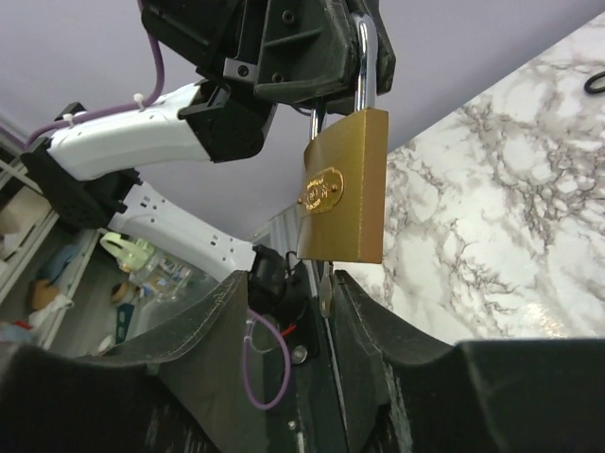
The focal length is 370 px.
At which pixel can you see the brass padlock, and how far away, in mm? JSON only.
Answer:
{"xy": [343, 190], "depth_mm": 125}

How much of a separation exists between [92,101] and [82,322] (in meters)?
2.427

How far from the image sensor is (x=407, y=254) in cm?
57.8

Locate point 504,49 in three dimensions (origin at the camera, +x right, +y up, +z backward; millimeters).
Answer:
(373, 335, -686)

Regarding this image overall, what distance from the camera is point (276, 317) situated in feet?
2.040

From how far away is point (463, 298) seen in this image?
0.479 meters

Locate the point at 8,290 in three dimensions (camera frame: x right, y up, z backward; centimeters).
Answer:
(-154.2, -32.1, -190.3)

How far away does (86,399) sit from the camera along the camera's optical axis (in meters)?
0.044

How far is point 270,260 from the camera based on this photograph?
0.572 metres

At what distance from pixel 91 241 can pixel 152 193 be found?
243.1 centimetres

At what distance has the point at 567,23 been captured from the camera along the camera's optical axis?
0.669 metres

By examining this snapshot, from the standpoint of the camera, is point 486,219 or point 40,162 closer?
point 40,162

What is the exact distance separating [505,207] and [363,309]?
502mm

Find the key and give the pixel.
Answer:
(323, 291)

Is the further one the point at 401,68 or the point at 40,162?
the point at 401,68

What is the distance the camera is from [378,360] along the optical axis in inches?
2.46

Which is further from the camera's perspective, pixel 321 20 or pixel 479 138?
pixel 479 138

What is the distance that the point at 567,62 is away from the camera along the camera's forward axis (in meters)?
0.609

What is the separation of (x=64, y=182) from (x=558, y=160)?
0.629 metres
